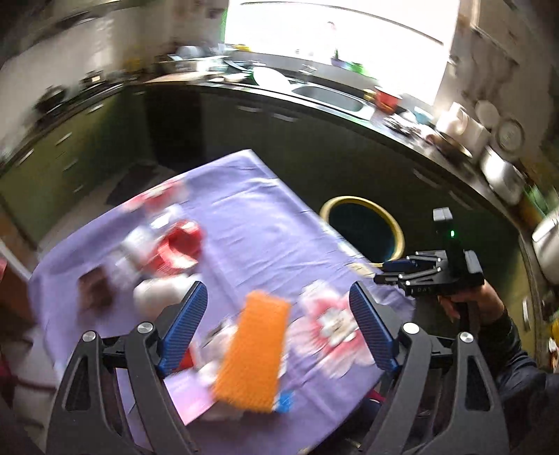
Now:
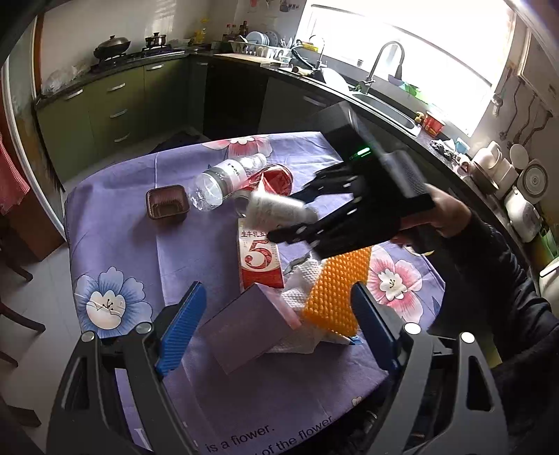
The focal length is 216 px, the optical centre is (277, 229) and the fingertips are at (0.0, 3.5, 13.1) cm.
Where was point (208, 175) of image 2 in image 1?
[117, 256]
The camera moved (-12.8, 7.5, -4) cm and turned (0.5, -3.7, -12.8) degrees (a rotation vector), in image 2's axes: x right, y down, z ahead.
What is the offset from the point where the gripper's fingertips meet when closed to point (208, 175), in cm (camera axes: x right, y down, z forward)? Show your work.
In image 1: (117, 256)
Lens distortion: too large to triangulate
Depth ≈ 32.4 cm
Right of the camera ≈ -11.1 cm
Down from the camera ≈ -8.5 cm
Offset = (right, down, depth) - fingertips = (-11.1, -8.5, 32.4) - (0.0, 3.5, 13.1) = (-11.1, -12.0, 19.3) cm
Would closing now pinch that exact spot? no
